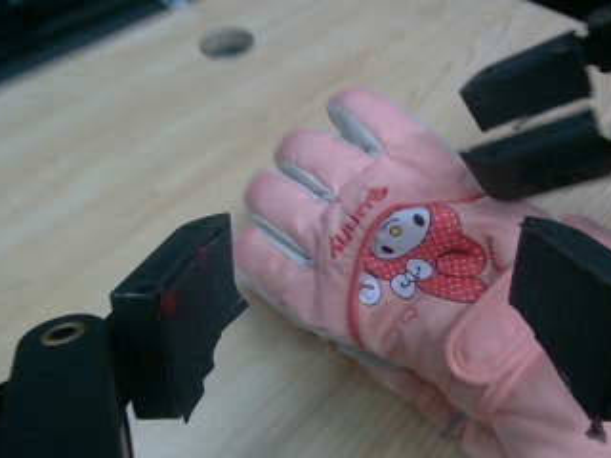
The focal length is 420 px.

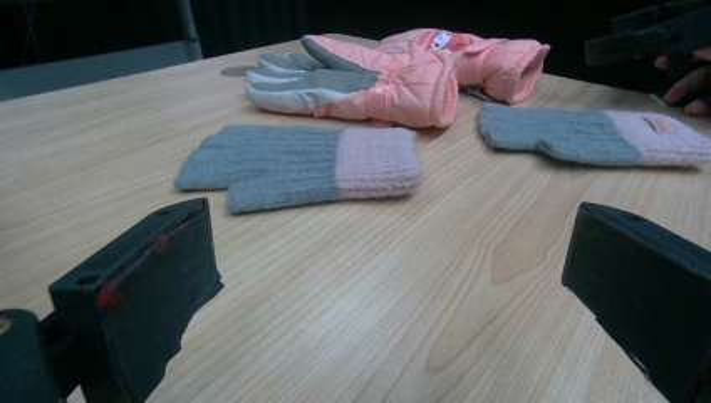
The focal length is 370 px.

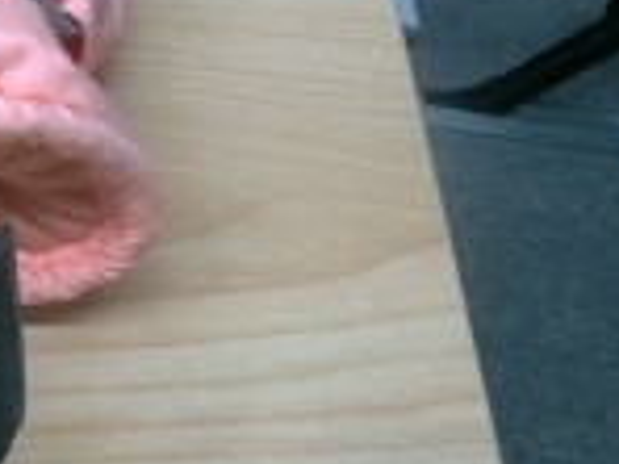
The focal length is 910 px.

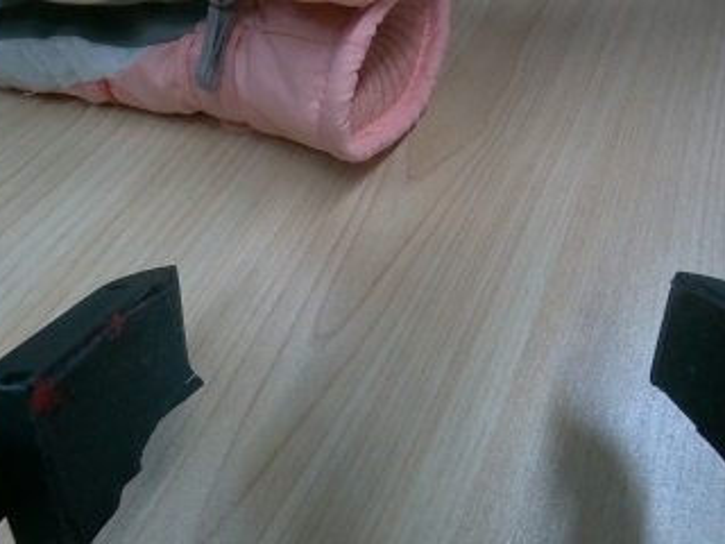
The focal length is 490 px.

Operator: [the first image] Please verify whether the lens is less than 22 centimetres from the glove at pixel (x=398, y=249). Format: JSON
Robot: {"answer": true}
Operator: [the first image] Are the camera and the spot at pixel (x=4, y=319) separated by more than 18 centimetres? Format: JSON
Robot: {"answer": true}
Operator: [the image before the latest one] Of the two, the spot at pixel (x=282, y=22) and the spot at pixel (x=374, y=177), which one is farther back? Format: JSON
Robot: {"answer": "spot at pixel (x=282, y=22)"}
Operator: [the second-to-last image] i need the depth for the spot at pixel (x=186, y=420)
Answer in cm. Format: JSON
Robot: {"answer_cm": 14.6}
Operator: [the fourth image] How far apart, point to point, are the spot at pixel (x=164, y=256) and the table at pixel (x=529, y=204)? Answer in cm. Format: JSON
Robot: {"answer_cm": 10.7}
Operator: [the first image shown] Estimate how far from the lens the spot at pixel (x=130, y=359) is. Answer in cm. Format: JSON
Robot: {"answer_cm": 7.1}
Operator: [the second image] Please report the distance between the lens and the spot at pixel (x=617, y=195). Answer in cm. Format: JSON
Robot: {"answer_cm": 23.3}
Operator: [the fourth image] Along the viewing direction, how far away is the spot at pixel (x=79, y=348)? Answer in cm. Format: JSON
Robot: {"answer_cm": 6.5}
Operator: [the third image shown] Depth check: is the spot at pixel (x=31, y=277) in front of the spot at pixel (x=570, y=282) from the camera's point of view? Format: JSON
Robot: {"answer": true}
